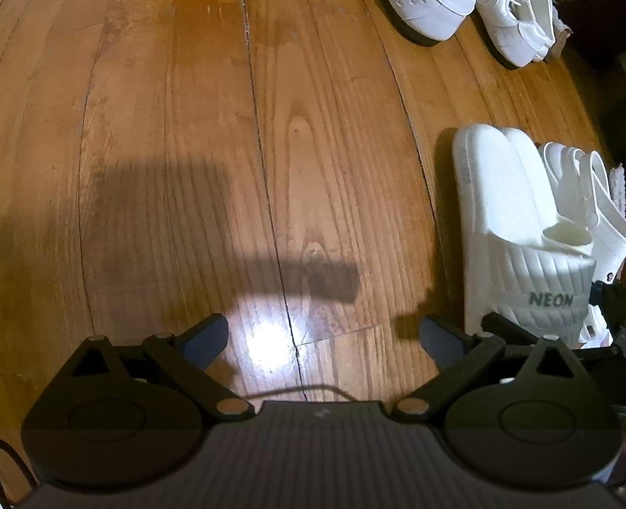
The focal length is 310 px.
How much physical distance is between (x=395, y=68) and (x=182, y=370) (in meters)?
0.296

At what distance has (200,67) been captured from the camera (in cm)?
19.9

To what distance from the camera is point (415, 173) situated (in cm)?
24.5

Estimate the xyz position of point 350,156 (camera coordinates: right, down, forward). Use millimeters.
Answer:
(29, -75, 228)

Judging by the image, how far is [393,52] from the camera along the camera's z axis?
0.251 m

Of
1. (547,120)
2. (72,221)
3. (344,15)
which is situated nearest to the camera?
(72,221)

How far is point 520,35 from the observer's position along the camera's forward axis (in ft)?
0.835

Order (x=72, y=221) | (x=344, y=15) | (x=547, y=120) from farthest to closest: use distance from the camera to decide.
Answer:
(x=547, y=120) → (x=344, y=15) → (x=72, y=221)

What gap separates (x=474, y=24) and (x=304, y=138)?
1.193 feet

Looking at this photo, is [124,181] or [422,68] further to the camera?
[422,68]

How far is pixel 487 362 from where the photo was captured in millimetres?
75

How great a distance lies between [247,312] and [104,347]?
0.401 feet

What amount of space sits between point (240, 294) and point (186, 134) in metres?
0.121

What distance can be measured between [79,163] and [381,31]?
0.302 m

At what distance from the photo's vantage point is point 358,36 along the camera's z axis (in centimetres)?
24.0

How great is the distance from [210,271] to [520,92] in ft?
1.506

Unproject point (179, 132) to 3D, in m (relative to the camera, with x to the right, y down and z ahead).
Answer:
(-0.096, -0.088, 0.194)

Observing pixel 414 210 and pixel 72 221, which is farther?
pixel 414 210

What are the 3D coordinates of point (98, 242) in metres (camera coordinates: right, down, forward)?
(-0.149, -0.009, 0.176)

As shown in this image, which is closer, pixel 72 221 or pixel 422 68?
pixel 72 221

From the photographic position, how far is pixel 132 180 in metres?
0.185

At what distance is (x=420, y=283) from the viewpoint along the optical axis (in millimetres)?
238

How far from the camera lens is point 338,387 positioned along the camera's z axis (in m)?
0.210
